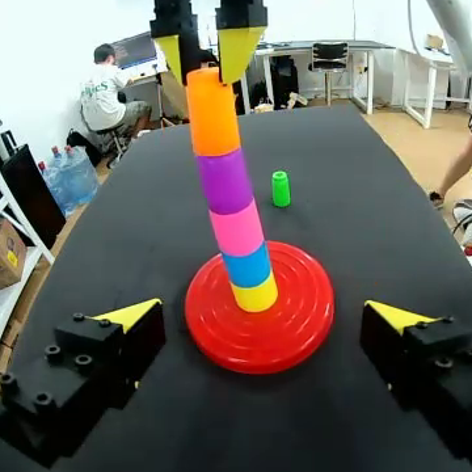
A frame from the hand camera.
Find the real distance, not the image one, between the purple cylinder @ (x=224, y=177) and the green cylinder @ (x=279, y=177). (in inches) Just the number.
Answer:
9.5
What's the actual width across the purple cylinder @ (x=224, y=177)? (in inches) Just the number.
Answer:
1.3
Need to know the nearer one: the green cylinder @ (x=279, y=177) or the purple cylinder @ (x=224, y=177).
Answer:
purple cylinder
